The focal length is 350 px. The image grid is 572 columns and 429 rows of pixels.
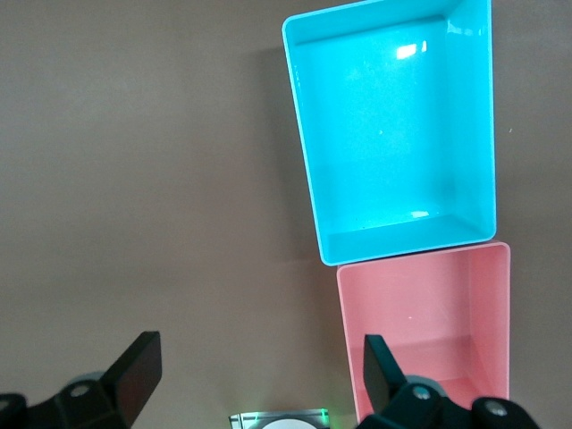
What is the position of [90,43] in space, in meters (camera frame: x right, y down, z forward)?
(-0.293, -0.257, 0.509)

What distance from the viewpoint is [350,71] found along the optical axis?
1.673ft

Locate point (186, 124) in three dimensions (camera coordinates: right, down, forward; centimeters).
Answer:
(-15.8, -14.2, 53.6)

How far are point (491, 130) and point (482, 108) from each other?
3.2 cm

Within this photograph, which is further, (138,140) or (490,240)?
(138,140)

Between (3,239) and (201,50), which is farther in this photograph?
(3,239)

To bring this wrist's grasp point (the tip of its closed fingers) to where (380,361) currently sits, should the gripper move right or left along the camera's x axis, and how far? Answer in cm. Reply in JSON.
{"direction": "right", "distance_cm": 4.4}

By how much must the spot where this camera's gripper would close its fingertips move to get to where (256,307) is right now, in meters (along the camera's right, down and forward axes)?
(-0.047, 0.102, 0.452)

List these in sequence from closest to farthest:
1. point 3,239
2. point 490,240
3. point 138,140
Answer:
1. point 490,240
2. point 138,140
3. point 3,239

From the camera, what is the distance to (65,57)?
51.5 centimetres

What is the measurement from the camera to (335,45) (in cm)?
50.1

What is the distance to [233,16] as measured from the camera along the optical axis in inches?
19.46

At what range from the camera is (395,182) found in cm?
55.2

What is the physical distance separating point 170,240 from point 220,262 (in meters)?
0.092

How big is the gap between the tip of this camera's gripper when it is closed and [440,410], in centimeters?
8.5

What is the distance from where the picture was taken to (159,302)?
61.9 centimetres

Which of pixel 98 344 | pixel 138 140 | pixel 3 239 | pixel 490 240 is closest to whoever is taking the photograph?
pixel 490 240

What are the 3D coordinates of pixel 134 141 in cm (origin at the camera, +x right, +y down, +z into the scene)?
(-24.4, -11.8, 54.5)

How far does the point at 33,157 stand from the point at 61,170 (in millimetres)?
47

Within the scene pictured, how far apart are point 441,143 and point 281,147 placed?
0.814ft

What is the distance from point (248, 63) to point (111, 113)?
228mm

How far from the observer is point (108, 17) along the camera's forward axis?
0.499 meters

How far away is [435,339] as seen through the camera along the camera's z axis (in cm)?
62.3

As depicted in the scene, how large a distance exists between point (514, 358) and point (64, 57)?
90.8 centimetres

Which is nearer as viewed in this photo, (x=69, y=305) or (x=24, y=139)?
(x=24, y=139)

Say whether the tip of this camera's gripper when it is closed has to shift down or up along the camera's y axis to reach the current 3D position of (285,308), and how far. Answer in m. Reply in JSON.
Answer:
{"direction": "down", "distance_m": 0.105}

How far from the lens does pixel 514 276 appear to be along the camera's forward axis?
0.585 m
